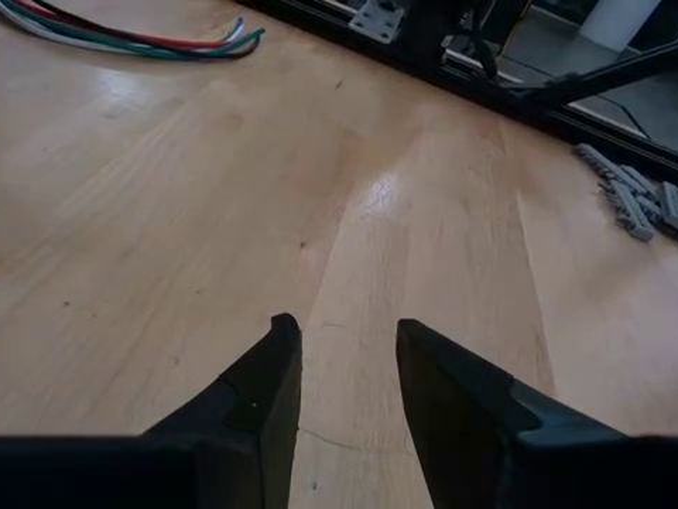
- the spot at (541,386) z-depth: 23 cm.
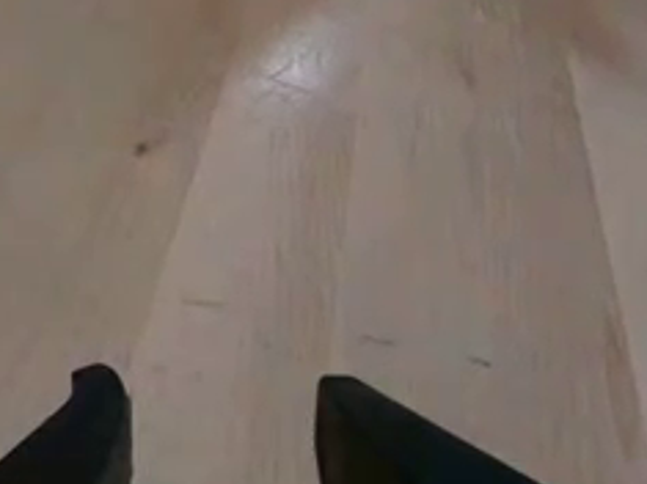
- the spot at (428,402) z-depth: 22 cm.
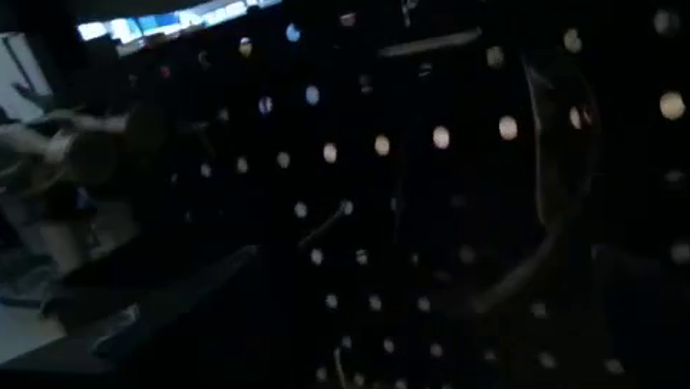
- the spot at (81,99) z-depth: 33 cm.
